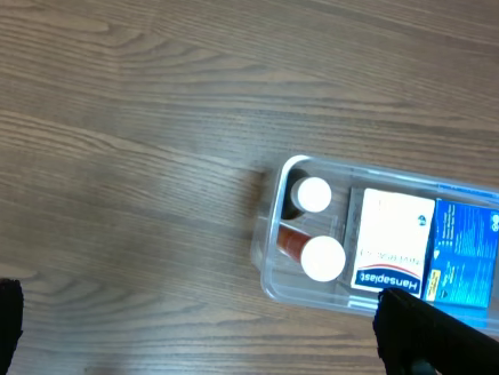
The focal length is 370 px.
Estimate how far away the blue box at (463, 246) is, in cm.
39.9
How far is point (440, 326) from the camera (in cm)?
7.2
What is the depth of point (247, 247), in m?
0.421
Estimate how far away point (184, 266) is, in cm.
41.2
